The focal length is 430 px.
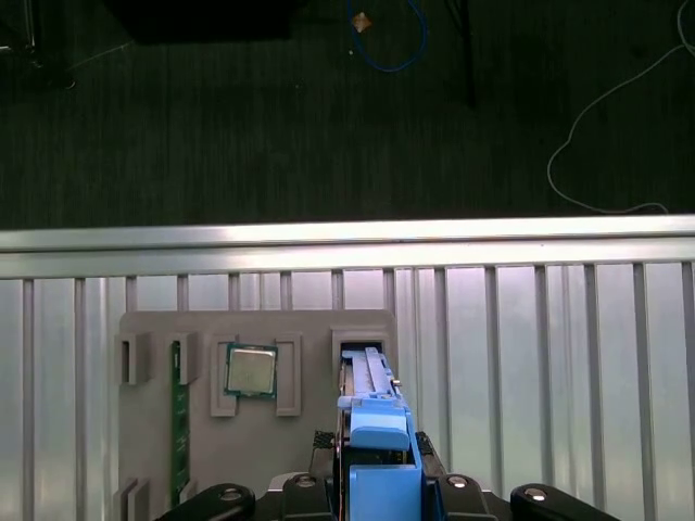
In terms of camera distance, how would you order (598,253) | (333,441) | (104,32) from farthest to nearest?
(104,32), (598,253), (333,441)

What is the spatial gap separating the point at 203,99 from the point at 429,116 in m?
0.612

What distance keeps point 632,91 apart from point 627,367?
1193 millimetres

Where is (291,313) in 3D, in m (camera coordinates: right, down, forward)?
(-0.043, 0.036, 0.325)

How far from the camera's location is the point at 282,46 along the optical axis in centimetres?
115.8

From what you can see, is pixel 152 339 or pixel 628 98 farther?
pixel 628 98

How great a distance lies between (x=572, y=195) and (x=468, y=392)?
104.1cm

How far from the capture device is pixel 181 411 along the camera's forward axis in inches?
11.97

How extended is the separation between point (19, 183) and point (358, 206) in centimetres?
90.8

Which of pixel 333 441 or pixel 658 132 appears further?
pixel 658 132

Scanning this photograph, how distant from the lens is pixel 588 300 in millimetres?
336

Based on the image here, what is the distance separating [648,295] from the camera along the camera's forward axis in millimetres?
337

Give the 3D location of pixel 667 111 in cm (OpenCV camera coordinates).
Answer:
(90.5, -43.6, 120.3)

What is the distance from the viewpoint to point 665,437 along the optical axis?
33.2 centimetres

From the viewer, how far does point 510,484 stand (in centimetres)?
32.9

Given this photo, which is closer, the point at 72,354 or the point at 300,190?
the point at 72,354

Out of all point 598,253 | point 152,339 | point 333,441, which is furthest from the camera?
point 598,253

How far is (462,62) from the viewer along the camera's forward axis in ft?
3.868

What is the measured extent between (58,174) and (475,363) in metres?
1.228

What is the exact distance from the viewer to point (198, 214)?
1.139m

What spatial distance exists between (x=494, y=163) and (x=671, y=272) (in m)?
0.894

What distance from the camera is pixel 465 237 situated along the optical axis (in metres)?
0.334

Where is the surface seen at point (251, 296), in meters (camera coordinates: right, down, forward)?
(-0.074, 0.024, 0.330)
